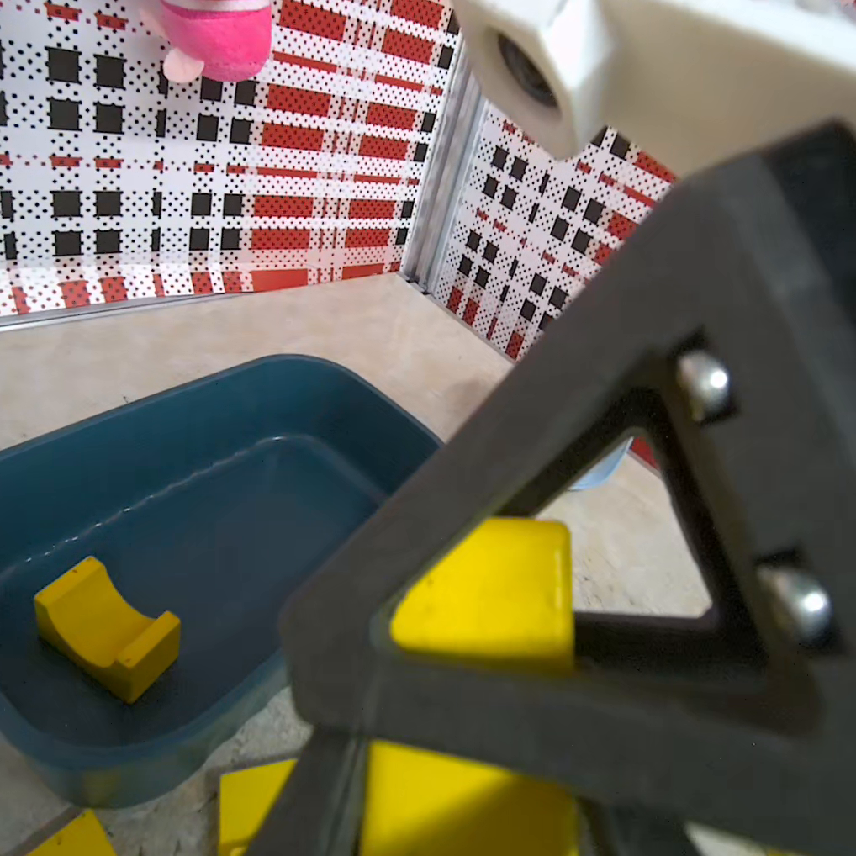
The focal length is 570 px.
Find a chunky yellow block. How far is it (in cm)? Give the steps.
Position in the image: (118, 642)
Edges: (53, 583), (164, 670)
Apparent size = √((164 - 53)² + (670 - 583)²) = 141 px
Actual size ≈ 6.3 cm
Depth = focal length · actual size / apparent size = 570 · 6.3 / 141 = 25.5 cm
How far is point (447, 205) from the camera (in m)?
0.74
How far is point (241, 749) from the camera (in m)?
0.26
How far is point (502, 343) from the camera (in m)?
0.74
